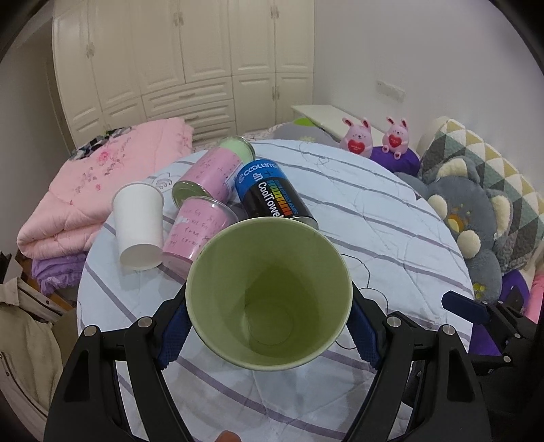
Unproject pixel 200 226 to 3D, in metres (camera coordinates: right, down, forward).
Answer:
(-0.061, 0.002, 0.187)

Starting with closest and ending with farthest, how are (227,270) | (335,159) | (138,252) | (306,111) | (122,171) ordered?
(227,270)
(138,252)
(335,159)
(122,171)
(306,111)

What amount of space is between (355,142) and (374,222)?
0.446 metres

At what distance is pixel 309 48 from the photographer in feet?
4.559

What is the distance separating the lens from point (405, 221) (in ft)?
0.835

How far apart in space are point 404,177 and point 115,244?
846mm

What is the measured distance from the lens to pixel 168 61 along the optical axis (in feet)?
3.757

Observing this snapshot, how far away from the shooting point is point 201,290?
9.5 centimetres

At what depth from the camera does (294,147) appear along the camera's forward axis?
1.318 feet

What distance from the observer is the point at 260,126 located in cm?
184.5

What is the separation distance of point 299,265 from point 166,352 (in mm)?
87

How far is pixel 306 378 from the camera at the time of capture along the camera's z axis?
13.4 cm

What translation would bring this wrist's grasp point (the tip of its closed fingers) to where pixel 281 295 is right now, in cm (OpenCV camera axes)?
(1.1, 1.8, 1.7)

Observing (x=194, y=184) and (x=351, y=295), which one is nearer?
(x=351, y=295)

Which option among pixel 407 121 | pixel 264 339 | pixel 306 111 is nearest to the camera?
pixel 264 339

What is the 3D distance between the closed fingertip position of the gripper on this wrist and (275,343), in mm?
53

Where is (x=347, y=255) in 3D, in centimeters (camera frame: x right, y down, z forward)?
(9.0, 3.5, 22.0)

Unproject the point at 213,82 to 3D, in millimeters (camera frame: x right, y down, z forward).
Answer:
(-451, -1179, 1411)

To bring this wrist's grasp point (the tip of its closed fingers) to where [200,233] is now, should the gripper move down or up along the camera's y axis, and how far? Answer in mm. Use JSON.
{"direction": "up", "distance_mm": 27}

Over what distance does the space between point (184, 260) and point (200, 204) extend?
0.060 metres

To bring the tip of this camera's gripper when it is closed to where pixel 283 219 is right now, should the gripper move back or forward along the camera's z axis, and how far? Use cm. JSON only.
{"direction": "back", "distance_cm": 2.1}

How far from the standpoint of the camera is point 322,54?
52.95 inches

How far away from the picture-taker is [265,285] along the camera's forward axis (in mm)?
142

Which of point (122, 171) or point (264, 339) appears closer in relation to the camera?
point (264, 339)

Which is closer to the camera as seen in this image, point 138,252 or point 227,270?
point 227,270

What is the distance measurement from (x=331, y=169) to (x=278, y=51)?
68.49 inches

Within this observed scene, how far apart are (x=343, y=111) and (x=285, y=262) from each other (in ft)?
5.654
